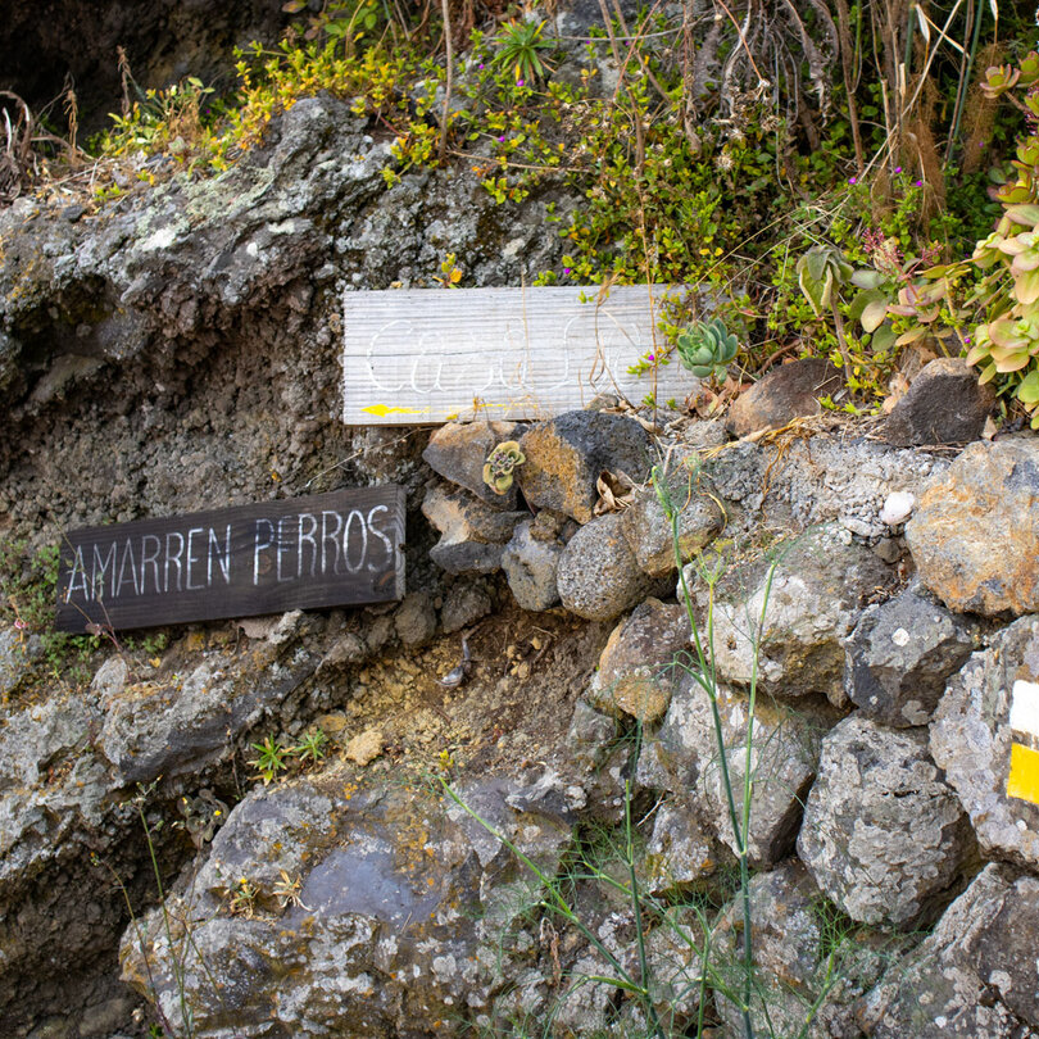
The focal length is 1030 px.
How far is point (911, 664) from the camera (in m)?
1.942
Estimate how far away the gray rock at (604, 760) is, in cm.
241.2
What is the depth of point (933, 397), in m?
2.100
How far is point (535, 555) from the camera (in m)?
2.615
